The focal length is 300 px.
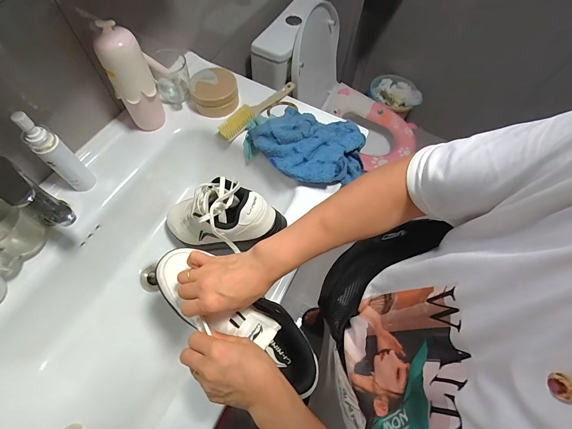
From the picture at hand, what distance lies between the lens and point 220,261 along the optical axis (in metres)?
0.384

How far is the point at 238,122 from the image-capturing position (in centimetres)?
65.6

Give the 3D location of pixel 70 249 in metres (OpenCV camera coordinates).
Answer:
(-0.397, 0.065, 0.545)

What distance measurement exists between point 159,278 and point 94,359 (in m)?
0.283

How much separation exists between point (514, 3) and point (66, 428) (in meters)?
1.209

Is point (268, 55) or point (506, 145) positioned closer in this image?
point (506, 145)

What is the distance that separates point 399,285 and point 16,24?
89.8 cm

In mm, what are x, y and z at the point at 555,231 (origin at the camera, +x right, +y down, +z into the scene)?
(181, 11, 200)

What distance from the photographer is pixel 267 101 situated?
0.705 m

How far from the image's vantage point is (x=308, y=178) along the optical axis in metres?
0.588

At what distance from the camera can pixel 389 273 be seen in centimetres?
35.6

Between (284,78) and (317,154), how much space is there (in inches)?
22.00

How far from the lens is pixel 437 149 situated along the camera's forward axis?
0.300 metres

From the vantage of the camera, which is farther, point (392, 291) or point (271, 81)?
point (271, 81)

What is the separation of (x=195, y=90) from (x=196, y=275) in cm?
44.2

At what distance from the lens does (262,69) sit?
1.007m

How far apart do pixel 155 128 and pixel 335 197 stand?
500mm

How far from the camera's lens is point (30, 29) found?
63.1 centimetres

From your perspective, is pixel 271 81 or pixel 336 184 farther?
pixel 271 81

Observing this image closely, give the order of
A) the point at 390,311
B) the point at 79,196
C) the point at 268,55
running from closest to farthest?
the point at 390,311 → the point at 79,196 → the point at 268,55

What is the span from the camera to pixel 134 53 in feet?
1.718

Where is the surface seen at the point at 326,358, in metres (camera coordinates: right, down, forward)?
(0.087, 0.305, 0.628)

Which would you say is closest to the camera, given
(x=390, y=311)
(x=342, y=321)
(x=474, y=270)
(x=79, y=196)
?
(x=474, y=270)
